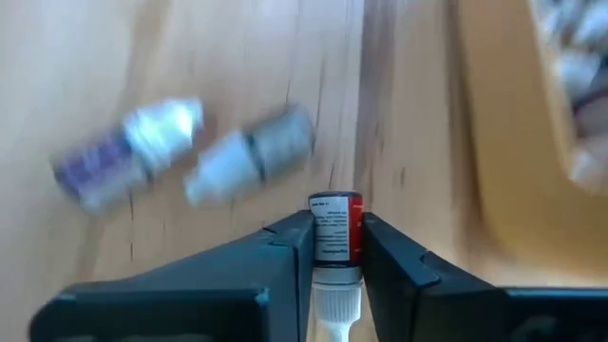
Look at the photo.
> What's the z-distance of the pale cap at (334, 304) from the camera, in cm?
9.3 cm.
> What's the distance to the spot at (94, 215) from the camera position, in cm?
11.0 cm.
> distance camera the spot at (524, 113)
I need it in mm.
104 mm.
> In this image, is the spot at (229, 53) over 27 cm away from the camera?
No.
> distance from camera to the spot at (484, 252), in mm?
131 mm.
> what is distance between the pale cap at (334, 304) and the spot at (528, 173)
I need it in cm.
7.6 cm.
